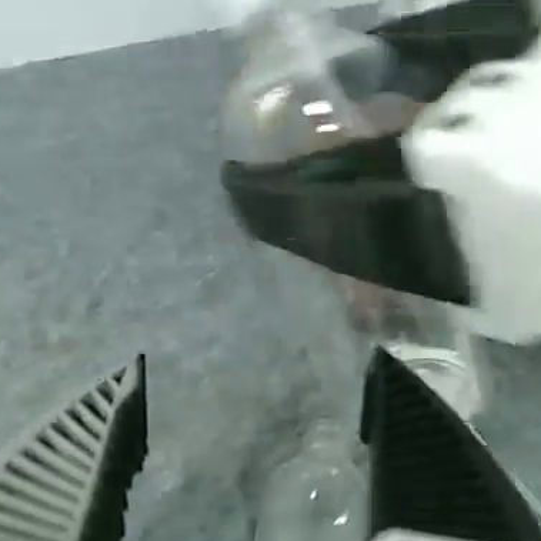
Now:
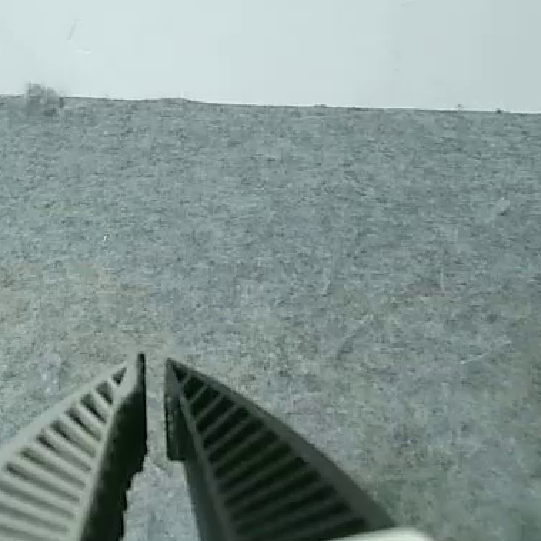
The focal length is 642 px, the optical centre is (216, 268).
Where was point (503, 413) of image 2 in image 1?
[239, 317]
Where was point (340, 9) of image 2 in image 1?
out of view
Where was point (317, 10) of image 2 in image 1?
out of view
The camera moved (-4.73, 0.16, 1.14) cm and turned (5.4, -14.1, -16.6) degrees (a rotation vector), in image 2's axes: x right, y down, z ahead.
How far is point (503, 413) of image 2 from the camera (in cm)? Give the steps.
In image 1: (239, 317)
Lens distortion: small
With the camera's turn undone = (239, 317) rotated by (-5.4, 14.1, 16.6) degrees = (376, 409)
Parallax in x = 376 - 503 = -127 px
Pixels from centre = 376 - 216 = 160 px
Depth = (focal length · move right - pixels from centre · move ahead) / parallax = (642 · (-4.73) - 160 · 1.14) / (-127) = (-3036.66 - 182.4) / (-127) = -3219.06 / (-127) = 25.3 cm
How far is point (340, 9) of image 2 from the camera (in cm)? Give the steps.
In image 1: out of view, so can't triangulate
Depth by eye ≈ 45.6 cm
